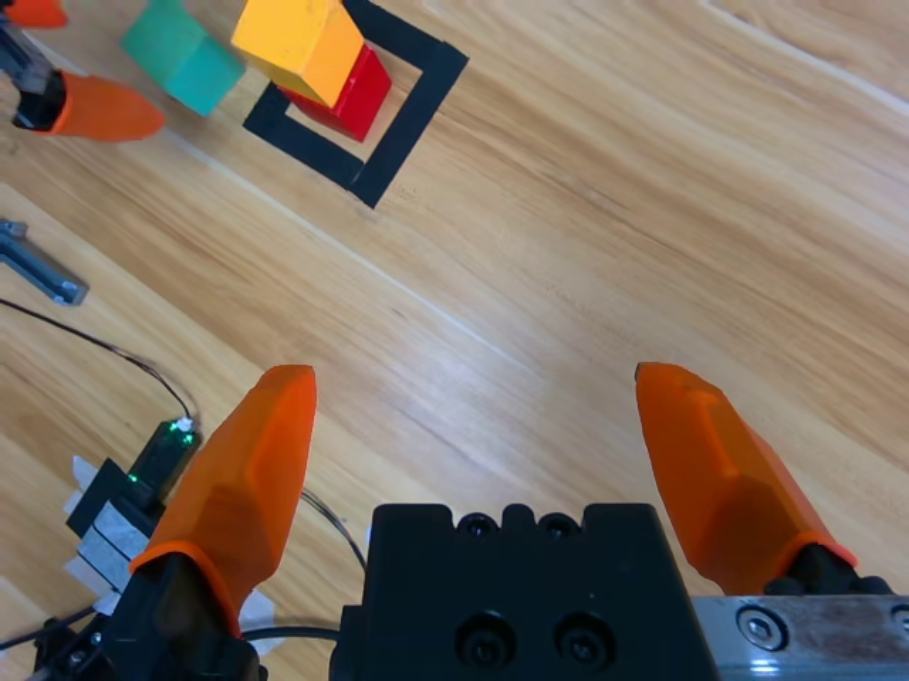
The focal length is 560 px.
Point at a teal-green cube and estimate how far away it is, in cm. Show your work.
Position in the image: (168, 43)
Opposite edges: (156, 82), (205, 30)
Span in pixels = √((205 - 156)² + (82 - 30)²) = 71 px
Real span ≈ 3.9 cm
Distance = focal length · real span / span in pixels = 560 · 3.9 / 71 = 30.8 cm
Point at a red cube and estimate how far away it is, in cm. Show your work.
Position in the image: (351, 117)
Opposite edges: (314, 118), (389, 79)
Span in pixels = √((389 - 314)² + (118 - 79)²) = 85 px
Real span ≈ 4.9 cm
Distance = focal length · real span / span in pixels = 560 · 4.9 / 85 = 32.3 cm
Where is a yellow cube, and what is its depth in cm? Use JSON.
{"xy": [304, 43], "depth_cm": 25.1}
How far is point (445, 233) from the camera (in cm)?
32.2
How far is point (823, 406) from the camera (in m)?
0.288
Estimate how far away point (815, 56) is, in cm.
28.7
